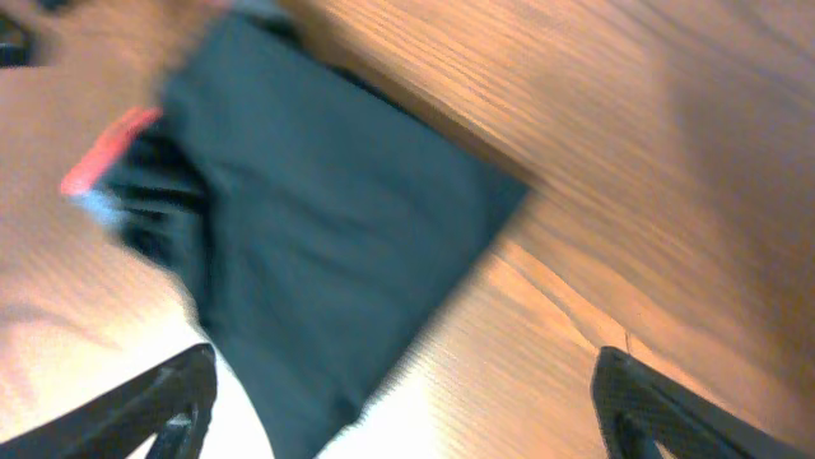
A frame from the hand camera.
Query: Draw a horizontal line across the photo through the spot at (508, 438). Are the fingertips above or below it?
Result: above
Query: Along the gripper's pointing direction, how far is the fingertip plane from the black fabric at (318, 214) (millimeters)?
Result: 153 mm
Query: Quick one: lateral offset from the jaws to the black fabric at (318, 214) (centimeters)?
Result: 5.1 cm left
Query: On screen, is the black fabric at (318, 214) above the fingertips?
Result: yes
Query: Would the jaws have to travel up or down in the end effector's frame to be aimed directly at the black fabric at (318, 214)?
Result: down
